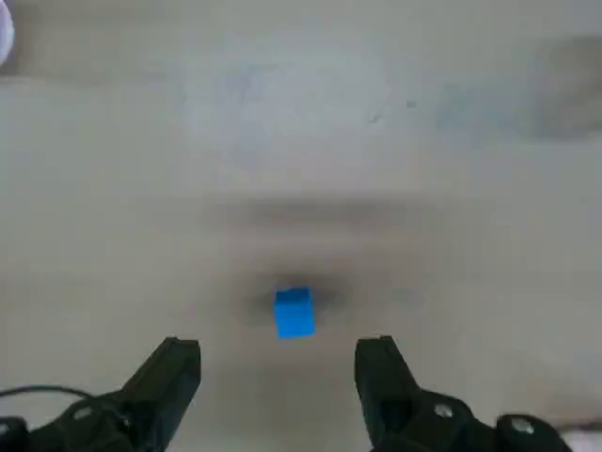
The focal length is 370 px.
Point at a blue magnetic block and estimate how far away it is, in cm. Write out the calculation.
Location: (293, 306)
Edges: (291, 289), (296, 336)
Size in the image = √((296 - 291)² + (336 - 289)²) = 47 px
Real size ≈ 4.7 cm
Distance from the camera = focal length × real size / size in the image = 370 × 4.7 / 47 = 37.0 cm
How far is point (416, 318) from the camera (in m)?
0.382
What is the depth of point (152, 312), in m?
0.380
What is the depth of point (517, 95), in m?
0.337
